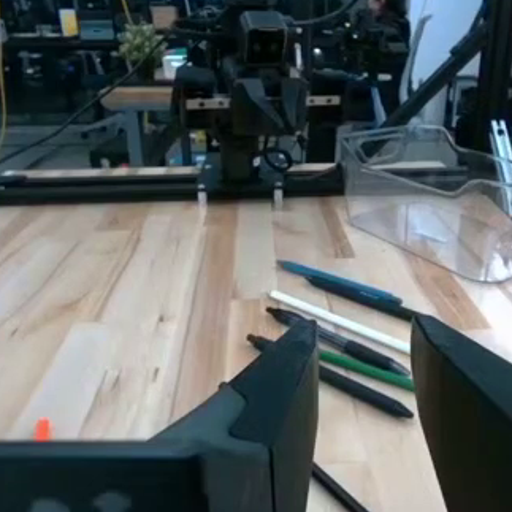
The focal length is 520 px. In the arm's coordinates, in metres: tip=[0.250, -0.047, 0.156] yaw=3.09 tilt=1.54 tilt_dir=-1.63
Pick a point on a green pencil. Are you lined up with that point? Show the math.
Green pencil: at (343, 362)
Spot straight below the gripper: below the image
Offset right in the image: about 0.016 m
Offset up in the image: about 0.231 m
Image right, in the arm's axes = (cos(yaw), sin(yaw)) = (cos(3.09), sin(3.09)) = (-0.999, 0.052)
Image up, in the arm's axes = (-sin(yaw), cos(yaw)) = (-0.052, -0.999)
Move = offset right * image right + offset up * image up = 0.016 * (-0.999, 0.052) + 0.231 * (-0.052, -0.999) = (-0.028, -0.230) m
Goal = tip + move = (0.250, -0.047) + (-0.028, -0.230) = (0.222, -0.277) m
Distance to move = sqrt((-0.028)^2 + (-0.230)^2) = 0.232 m
Lined up (within 0.02 m)? 0.232 >= 0.02, so no
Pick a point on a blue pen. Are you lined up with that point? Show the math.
Blue pen: at (297, 268)
Spot straight below the gripper: below the image
Offset right in the image: about -0.023 m
Offset up in the image: about 0.388 m
Image right, in the arm's axes = (cos(yaw), sin(yaw)) = (cos(3.09), sin(3.09)) = (-0.999, 0.052)
Image up, in the arm's axes = (-sin(yaw), cos(yaw)) = (-0.052, -0.999)
Move = offset right * image right + offset up * image up = -0.023 * (-0.999, 0.052) + 0.388 * (-0.052, -0.999) = (0.003, -0.389) m
Goal = tip + move = (0.250, -0.047) + (0.003, -0.389) = (0.253, -0.436) m
Distance to move = sqrt(0.003^2 + (-0.389)^2) = 0.389 m
Lined up (within 0.02 m)? 0.389 >= 0.02, so no
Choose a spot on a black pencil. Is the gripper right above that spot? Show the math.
Black pencil: at (332, 489)
Spot straight below the gripper: below the image
Offset right in the image: about 0.004 m
Offset up in the image: about 0.118 m
Image right, in the arm's axes = (cos(yaw), sin(yaw)) = (cos(3.09), sin(3.09)) = (-0.999, 0.052)
Image up, in the arm's axes = (-sin(yaw), cos(yaw)) = (-0.052, -0.999)
Move = offset right * image right + offset up * image up = 0.004 * (-0.999, 0.052) + 0.118 * (-0.052, -0.999) = (-0.010, -0.118) m
Goal = tip + move = (0.250, -0.047) + (-0.010, -0.118) = (0.240, -0.165) m
Distance to move = sqrt((-0.010)^2 + (-0.118)^2) = 0.118 m
Lined up (within 0.02 m)? 0.118 >= 0.02, so no
